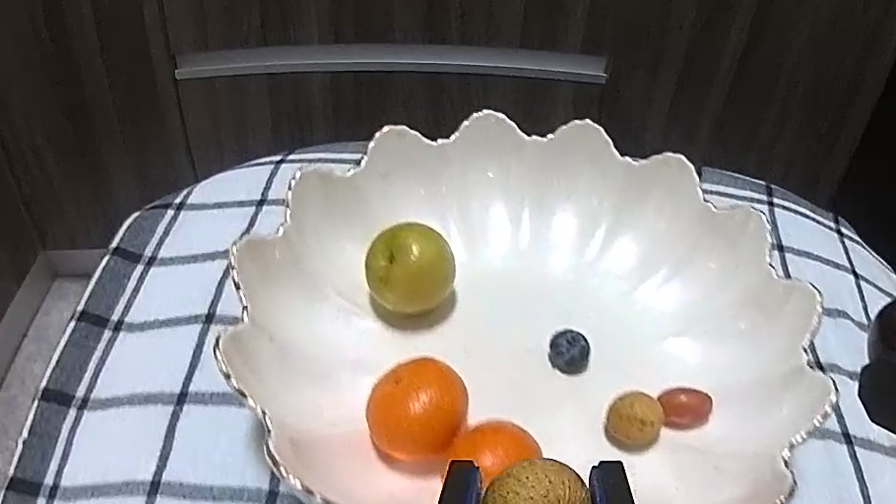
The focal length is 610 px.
* **the green plum real width (m):** 0.046
* **nearer item, the white scalloped bowl vs the checked cloth:** checked cloth
* **Euclidean distance the blueberry at x=569, y=350 to the checked cloth at x=80, y=444 (m):** 0.261
